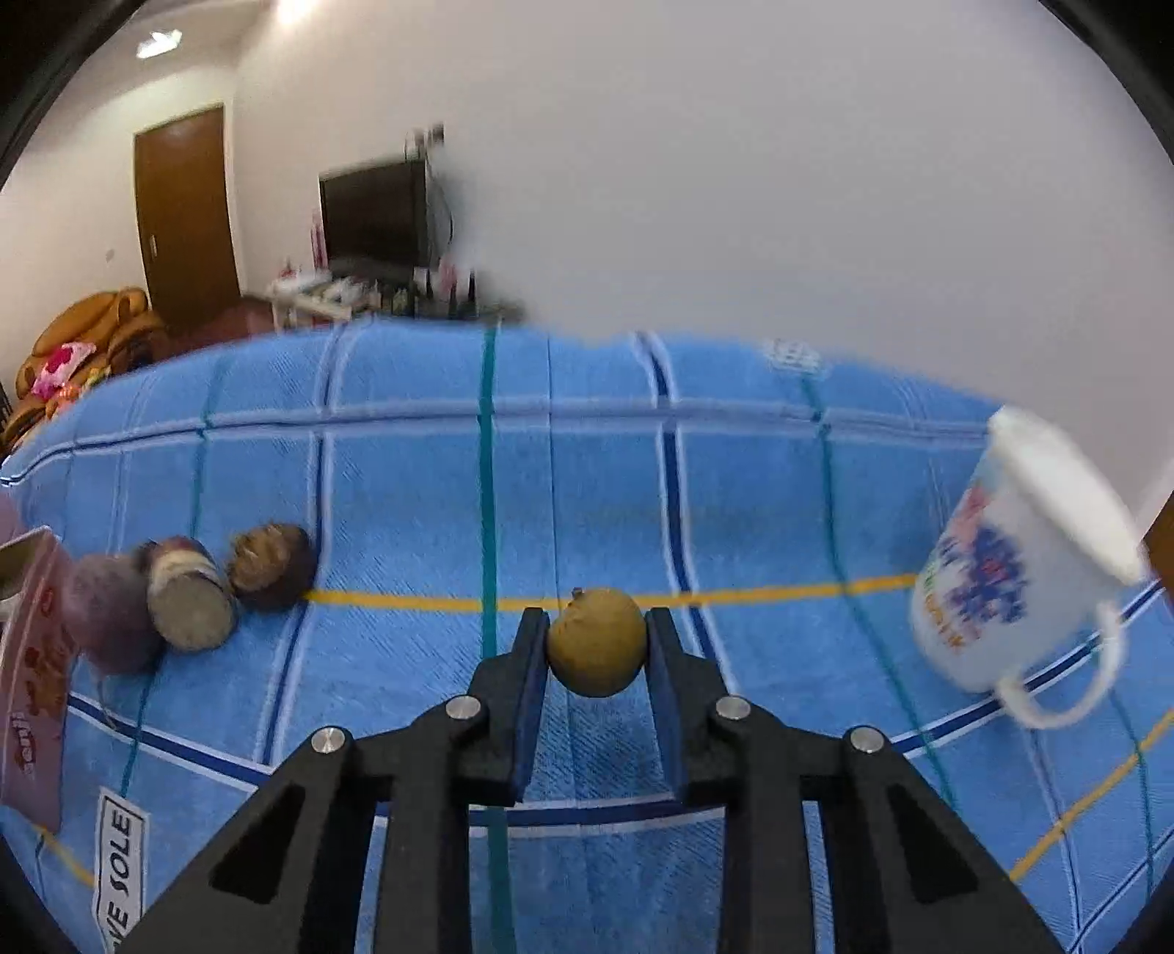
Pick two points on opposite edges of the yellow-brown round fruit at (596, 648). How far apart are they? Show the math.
True size ≈ 2.8 cm
Edge pixels: (596, 588), (596, 696)
Apparent size = 696 - 588 = 108 px
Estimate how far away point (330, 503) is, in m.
0.171
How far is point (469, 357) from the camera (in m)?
0.189
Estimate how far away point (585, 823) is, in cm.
10.8
